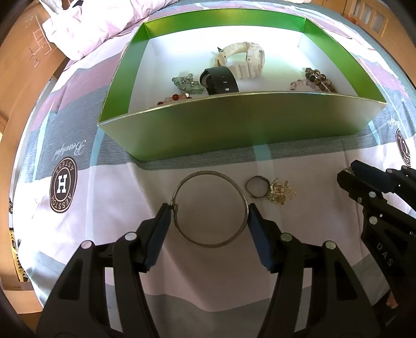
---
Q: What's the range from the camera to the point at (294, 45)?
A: about 0.204 m
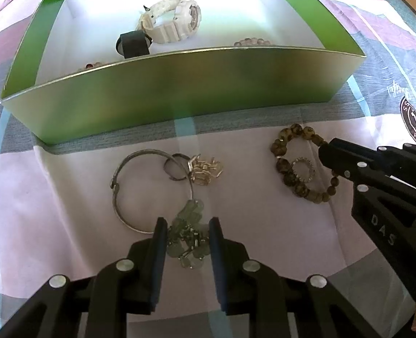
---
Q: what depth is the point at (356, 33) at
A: about 0.267 m
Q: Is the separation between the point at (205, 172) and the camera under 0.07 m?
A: nope
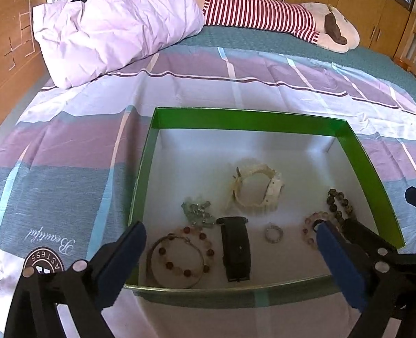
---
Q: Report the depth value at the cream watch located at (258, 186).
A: about 0.263 m
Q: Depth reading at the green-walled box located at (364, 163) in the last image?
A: about 0.226 m
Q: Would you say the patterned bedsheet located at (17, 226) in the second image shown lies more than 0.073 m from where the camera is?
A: yep
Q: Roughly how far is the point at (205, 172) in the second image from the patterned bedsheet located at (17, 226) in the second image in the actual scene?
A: about 0.164 m
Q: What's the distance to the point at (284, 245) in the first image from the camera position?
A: about 0.065 m
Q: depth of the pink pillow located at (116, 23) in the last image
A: about 0.400 m
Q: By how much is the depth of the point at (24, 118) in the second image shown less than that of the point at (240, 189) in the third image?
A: 0.143 m
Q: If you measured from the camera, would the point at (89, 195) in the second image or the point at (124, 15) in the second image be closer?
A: the point at (89, 195) in the second image
